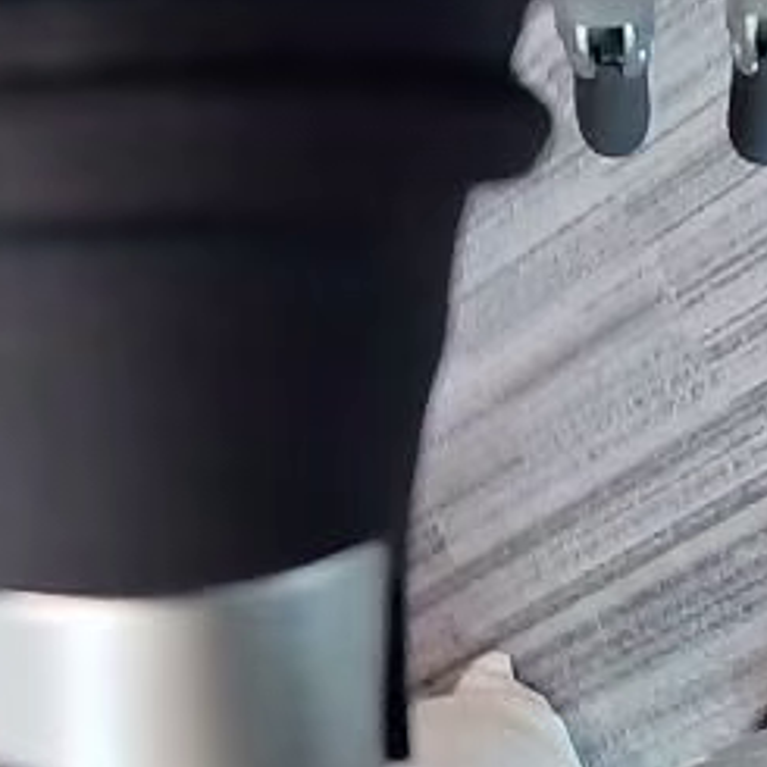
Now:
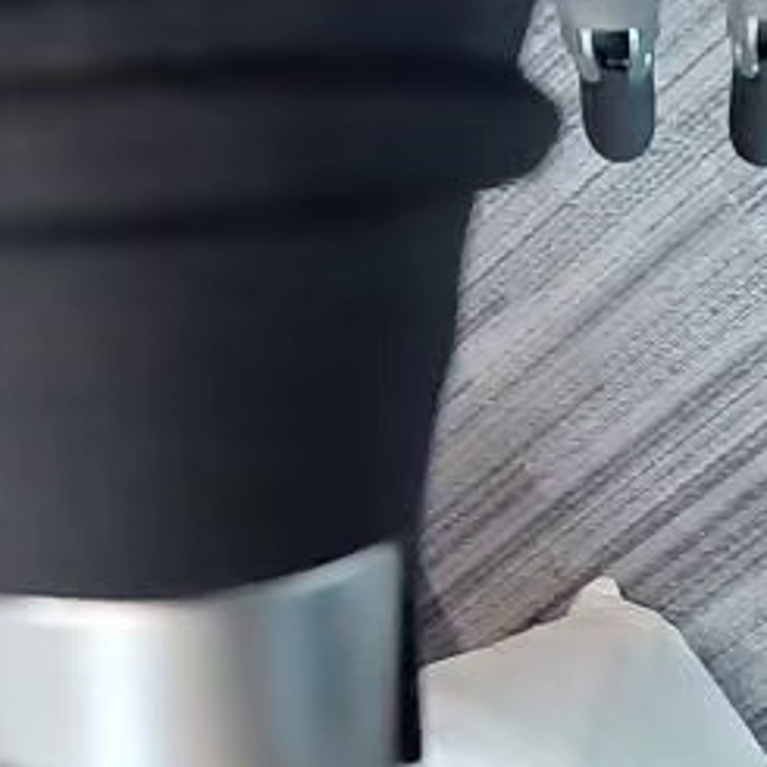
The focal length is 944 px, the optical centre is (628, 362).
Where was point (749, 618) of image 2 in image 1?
[633, 715]
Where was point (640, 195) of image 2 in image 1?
[581, 271]
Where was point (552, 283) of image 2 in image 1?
[487, 347]
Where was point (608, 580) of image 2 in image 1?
[503, 655]
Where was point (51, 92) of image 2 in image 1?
on the gripper
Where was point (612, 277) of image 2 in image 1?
[545, 350]
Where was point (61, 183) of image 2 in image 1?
on the gripper
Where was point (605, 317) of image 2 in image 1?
[534, 391]
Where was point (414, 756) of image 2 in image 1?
on the gripper
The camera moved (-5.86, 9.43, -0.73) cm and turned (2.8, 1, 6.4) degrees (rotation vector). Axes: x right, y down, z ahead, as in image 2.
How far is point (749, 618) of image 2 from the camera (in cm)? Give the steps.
Same point in image 1: (633, 715)
Lens distortion: small
Without the rotation = (633, 715) rotated by (-2.8, -1, -6.4) degrees = (659, 766)
Disparity in y = 766 - 618 = 148 px
Pixels from centre = 766 - 362 = 404 px
Depth = (focal length * move down - pixels from centre * move ahead) / disparity = (944 * 9.43 - 404 * (-0.73)) / 148 = (8901.92 - (-294.92)) / 148 = 9196.84 / 148 = 62.1 cm
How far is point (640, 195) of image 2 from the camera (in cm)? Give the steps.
Same point in image 1: (581, 271)
Lens distortion: small
Without the rotation = (581, 271) rotated by (-2.8, -1, -6.4) degrees = (557, 324)
Disparity in y = 324 - 195 = 129 px
Pixels from centre = 324 - 362 = -38 px
Depth = (focal length * move down - pixels from centre * move ahead) / disparity = (944 * 9.43 - (-38) * (-0.73)) / 129 = (8901.92 - 27.74) / 129 = 8874.18 / 129 = 68.8 cm
